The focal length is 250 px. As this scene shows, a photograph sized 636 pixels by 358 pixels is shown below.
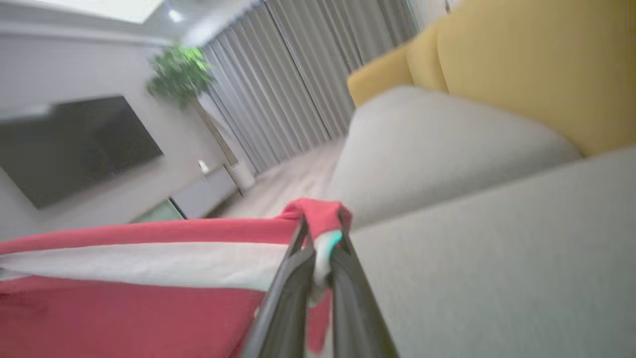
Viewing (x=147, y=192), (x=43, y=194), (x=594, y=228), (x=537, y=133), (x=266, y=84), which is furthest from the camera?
(x=266, y=84)

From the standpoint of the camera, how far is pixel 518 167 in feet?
1.458

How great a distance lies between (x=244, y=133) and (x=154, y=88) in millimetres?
1407

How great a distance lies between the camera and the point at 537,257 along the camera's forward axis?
0.707ft

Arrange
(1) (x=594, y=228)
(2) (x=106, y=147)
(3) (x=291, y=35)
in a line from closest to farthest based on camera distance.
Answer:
(1) (x=594, y=228) < (2) (x=106, y=147) < (3) (x=291, y=35)

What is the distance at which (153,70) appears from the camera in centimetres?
288.8

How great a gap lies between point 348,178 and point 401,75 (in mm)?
2139

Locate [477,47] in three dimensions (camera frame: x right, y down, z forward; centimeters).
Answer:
(50.0, -47.8, 75.1)

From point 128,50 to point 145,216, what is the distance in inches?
81.99

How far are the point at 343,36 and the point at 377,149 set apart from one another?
304.2 cm

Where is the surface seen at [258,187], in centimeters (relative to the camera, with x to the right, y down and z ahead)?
(-78.4, -14.8, 317.3)

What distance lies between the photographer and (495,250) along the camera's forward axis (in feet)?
0.800

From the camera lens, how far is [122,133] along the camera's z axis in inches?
89.99

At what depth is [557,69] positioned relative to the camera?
43.6 centimetres

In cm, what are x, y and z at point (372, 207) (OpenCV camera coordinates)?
(12.2, 1.9, 55.4)

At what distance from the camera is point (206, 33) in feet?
10.972

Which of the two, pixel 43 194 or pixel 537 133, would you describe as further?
pixel 43 194

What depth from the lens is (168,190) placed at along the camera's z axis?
8.537 feet

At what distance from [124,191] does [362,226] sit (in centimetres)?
252.7

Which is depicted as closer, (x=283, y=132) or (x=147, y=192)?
(x=147, y=192)

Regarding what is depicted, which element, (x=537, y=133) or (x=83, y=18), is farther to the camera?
(x=83, y=18)

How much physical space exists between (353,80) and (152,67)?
2.419m

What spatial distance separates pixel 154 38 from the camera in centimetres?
304.8
